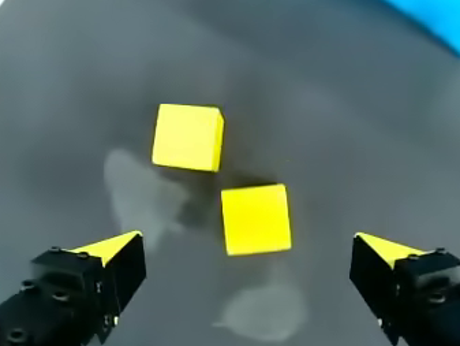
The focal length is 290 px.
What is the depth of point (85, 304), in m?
0.057
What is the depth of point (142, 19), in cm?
18.3
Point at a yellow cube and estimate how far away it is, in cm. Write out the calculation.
Position in the image: (253, 211)
Opposite edges: (224, 223), (287, 217)
Size in the image = √((287 − 224)² + (223 − 217)²) = 63 px
True size ≈ 2.9 cm
Distance from the camera = focal length × true size / size in the image = 290 × 2.9 / 63 = 13.3 cm
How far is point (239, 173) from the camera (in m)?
0.163
